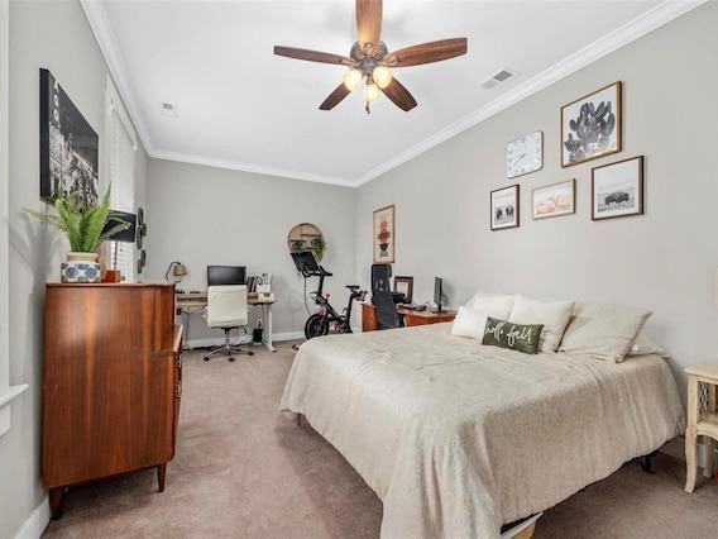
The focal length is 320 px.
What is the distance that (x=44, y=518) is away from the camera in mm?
1458

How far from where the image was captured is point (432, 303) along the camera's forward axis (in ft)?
14.0

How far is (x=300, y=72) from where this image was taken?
2849 millimetres

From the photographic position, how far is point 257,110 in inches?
138

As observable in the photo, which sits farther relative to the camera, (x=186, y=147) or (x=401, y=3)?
(x=186, y=147)

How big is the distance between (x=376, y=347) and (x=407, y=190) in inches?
125

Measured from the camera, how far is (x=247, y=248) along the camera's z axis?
5.35 meters

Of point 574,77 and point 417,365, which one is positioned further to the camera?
point 574,77

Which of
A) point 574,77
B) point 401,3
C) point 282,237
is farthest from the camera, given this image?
point 282,237

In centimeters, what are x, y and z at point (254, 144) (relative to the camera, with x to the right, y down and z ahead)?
(-144, -172, 445)

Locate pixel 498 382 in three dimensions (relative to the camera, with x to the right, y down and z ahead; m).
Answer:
(0.68, 0.55, 1.60)

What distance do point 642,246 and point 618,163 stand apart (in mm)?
639

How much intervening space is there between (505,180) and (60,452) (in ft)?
12.6

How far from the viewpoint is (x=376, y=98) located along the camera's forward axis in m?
2.37

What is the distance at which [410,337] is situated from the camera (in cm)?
259

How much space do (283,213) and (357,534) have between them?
4876 mm

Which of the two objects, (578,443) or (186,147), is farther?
(186,147)

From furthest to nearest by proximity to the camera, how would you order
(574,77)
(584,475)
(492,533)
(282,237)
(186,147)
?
(282,237) > (186,147) > (574,77) > (584,475) > (492,533)

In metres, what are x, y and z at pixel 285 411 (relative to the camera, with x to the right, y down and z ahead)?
(-0.63, 1.20, 2.73)

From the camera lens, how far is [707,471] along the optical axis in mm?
1964

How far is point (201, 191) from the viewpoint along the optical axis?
5.01 meters

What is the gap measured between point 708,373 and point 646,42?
2.24 m

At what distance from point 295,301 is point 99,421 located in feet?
13.8
